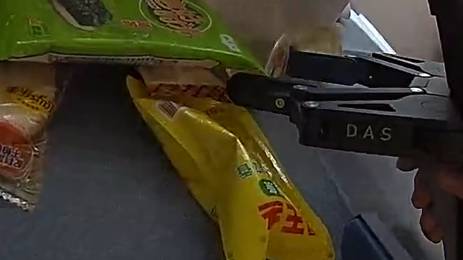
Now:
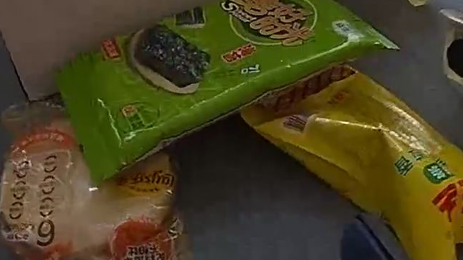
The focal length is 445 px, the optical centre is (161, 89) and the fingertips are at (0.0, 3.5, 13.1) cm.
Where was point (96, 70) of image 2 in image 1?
out of view
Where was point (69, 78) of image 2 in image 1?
out of view
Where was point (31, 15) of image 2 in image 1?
out of view
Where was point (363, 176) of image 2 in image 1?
[207, 170]
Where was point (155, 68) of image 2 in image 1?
[66, 6]
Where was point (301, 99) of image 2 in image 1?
[179, 95]
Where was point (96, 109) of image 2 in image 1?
[5, 18]
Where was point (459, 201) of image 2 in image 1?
[282, 219]
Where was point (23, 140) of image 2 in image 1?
out of view
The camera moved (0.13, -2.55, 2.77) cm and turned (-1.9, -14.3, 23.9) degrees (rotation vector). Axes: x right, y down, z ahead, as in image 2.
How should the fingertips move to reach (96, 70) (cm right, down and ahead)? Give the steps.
Same point in image 1: out of view, so can't triangulate
Estimated depth ≈ 20.5 cm
Right of the camera = (x - centre x) · depth / focal length = (96 - 161) · 20.5 / 445 = -3.0 cm
Down from the camera = (y - centre y) · depth / focal length = (70 - 89) · 20.5 / 445 = -0.9 cm
Offset = (right, down, depth) - fingertips = (-3.0, -0.9, 20.5) - (0.0, 3.5, 13.1) = (-3.0, -4.4, 7.4) cm
Between the fingers? no
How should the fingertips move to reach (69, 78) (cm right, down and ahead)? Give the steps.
Same point in image 1: out of view, so can't triangulate
Estimated depth ≈ 21.2 cm
Right of the camera = (x - centre x) · depth / focal length = (69 - 161) · 21.2 / 445 = -4.4 cm
Down from the camera = (y - centre y) · depth / focal length = (78 - 89) · 21.2 / 445 = -0.5 cm
Offset = (right, down, depth) - fingertips = (-4.4, -0.5, 21.2) - (0.0, 3.5, 13.1) = (-4.4, -4.0, 8.1) cm
Between the fingers? no
